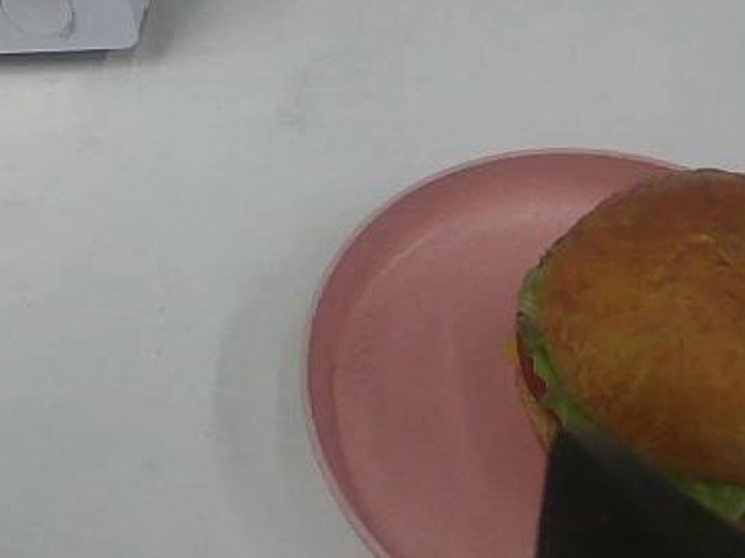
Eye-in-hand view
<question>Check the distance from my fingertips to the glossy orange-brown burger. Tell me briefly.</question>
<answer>approx 22.7 centimeters</answer>
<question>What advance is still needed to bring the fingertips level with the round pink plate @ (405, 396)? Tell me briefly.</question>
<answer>24.6 centimeters.</answer>
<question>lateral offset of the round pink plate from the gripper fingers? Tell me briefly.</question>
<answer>Approximately 6.9 centimeters to the right.</answer>
